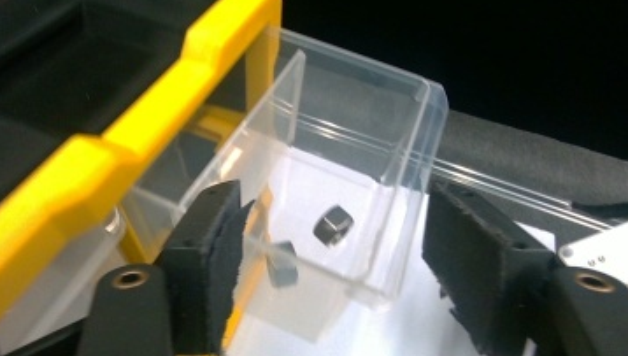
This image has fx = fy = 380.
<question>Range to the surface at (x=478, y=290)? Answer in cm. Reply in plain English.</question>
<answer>The camera is 7.9 cm from the surface at (x=478, y=290).</answer>
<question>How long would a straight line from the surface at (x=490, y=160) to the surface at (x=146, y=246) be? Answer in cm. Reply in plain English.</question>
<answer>Somewhere around 159.0 cm.</answer>
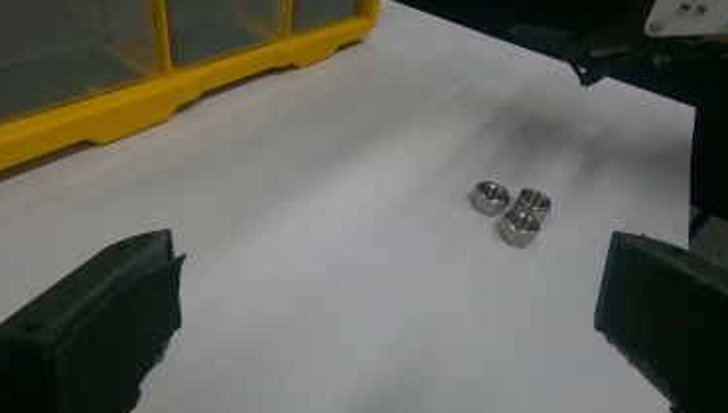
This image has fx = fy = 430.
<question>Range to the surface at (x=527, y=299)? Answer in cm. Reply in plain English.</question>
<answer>The camera is 23.3 cm from the surface at (x=527, y=299).</answer>
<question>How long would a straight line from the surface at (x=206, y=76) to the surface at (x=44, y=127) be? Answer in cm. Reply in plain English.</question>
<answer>Somewhere around 11.2 cm.</answer>
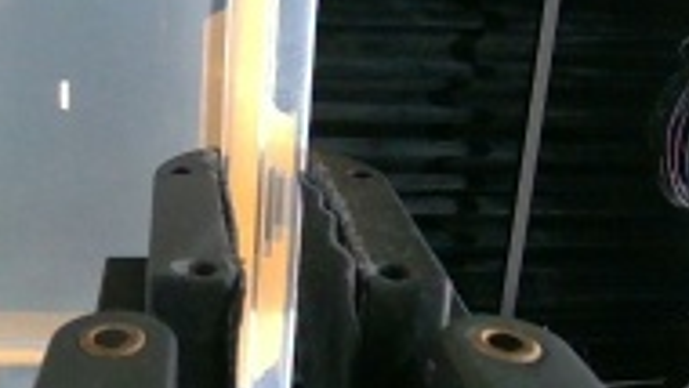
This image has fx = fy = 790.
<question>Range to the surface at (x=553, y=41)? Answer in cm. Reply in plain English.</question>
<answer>The camera is 235.9 cm from the surface at (x=553, y=41).</answer>
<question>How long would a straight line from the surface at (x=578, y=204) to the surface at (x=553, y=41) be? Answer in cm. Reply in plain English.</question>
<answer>Somewhere around 48.1 cm.</answer>
